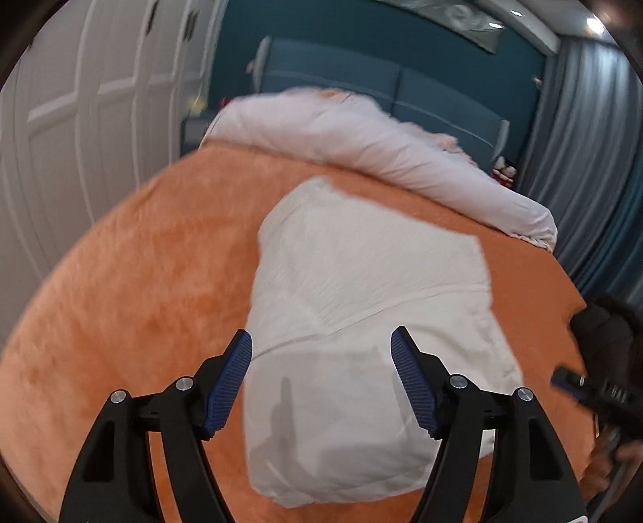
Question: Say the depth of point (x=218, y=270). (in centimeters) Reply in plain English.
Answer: Its depth is about 35.1 centimetres.

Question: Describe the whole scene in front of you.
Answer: You are in a bedroom, facing a bed with an orange cover and a padded blue headboard. A folded white cloth lies on the cover in front of your gripper, and a white duvet is bunched up near the headboard. White panelled doors stand on the left, and part of another black device and a hand are visible at the right edge.

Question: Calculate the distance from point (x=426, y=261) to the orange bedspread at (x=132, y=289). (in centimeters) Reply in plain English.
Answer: Just about 37.6 centimetres.

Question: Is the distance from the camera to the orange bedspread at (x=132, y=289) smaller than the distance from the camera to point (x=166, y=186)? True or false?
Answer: True.

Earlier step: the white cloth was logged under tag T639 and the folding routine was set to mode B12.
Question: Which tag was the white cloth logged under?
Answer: Tag T639

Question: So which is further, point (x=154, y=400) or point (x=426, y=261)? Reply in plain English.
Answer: Point (x=426, y=261) is the more distant one.

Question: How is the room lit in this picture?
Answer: It is lit by indoor lighting, with bright recessed ceiling lights at the upper right.

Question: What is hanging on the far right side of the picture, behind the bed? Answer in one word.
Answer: Curtains

